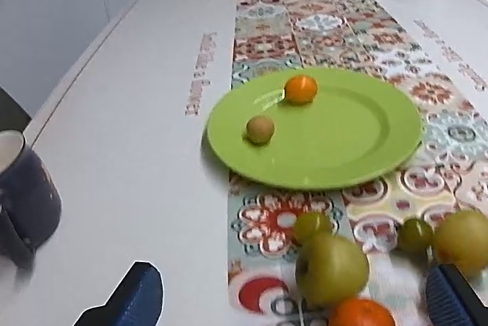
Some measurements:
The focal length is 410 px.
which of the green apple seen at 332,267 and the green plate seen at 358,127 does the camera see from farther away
The green plate
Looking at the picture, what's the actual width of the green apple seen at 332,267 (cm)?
4.7 centimeters
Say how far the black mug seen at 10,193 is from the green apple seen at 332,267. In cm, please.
25.6 centimeters
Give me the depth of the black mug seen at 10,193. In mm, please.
268 millimeters
